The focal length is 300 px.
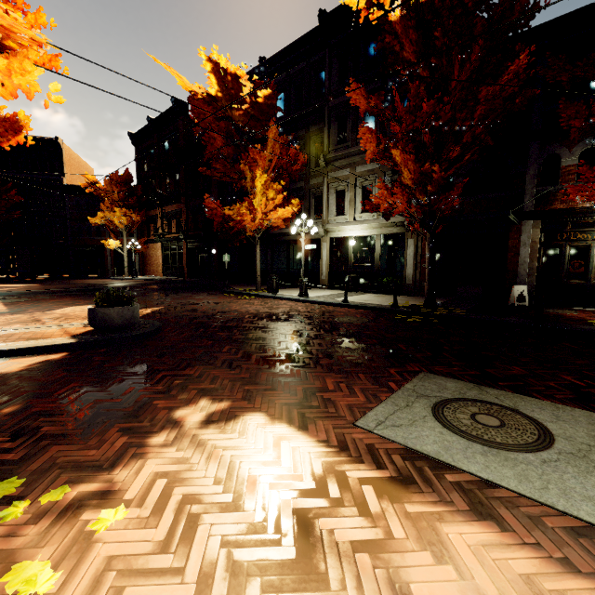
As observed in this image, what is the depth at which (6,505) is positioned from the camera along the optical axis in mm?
2062

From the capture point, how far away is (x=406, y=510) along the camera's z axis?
80.1 inches

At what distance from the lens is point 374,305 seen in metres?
10.9

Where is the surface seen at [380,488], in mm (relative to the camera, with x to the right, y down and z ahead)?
(625, 1435, 2234)

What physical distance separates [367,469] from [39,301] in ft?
50.0

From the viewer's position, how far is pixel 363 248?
51.4ft

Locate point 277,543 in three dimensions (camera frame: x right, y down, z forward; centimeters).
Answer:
(-12, 148, 179)

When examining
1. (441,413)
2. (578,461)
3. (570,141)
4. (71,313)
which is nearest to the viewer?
(578,461)

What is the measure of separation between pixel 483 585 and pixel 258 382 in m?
3.06

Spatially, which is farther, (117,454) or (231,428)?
(231,428)

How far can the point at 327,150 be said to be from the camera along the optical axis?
647 inches

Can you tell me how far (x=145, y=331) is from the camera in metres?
6.57

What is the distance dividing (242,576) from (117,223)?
33.5 metres

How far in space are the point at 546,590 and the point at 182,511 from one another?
212 centimetres

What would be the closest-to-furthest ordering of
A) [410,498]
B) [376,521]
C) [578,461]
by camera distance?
[376,521] < [410,498] < [578,461]

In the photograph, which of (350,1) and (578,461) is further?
(350,1)

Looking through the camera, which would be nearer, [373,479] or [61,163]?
[373,479]

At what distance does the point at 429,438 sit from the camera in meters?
2.85

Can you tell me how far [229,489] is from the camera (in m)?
2.22

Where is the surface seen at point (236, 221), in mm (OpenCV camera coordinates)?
(-2808, -3494, 13719)

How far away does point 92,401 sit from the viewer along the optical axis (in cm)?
360

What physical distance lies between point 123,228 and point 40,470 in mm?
32635

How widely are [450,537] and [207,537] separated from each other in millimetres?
1494
